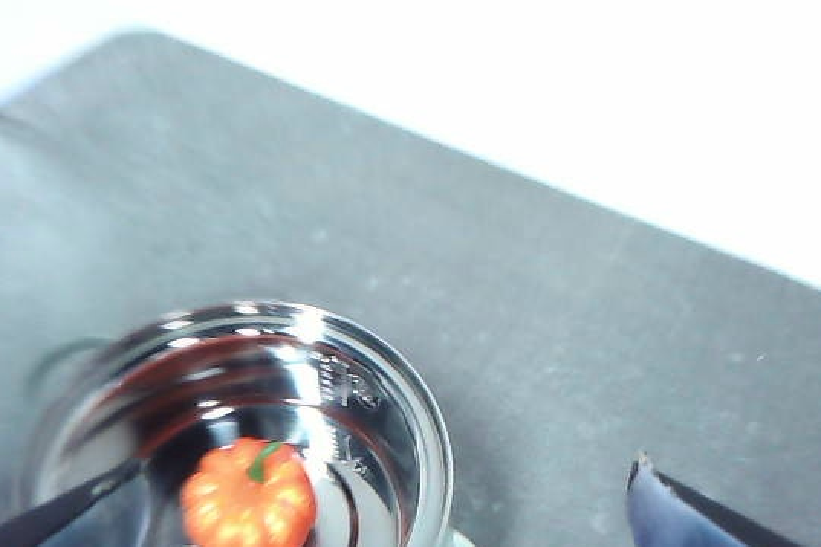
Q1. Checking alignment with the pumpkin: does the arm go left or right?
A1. Left

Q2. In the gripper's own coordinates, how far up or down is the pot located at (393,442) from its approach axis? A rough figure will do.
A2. Down: 0.14 m

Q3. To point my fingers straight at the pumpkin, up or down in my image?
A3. Down

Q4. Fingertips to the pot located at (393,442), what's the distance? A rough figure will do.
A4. Approximately 0.31 m

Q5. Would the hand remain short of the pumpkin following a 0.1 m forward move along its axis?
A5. Yes

